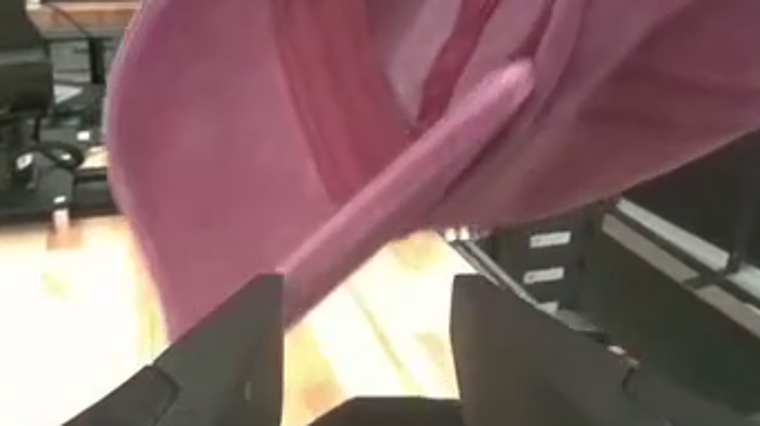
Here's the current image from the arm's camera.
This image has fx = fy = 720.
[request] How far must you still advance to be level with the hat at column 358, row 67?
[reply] 3.0 centimeters
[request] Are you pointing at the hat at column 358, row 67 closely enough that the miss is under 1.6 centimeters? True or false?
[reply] false
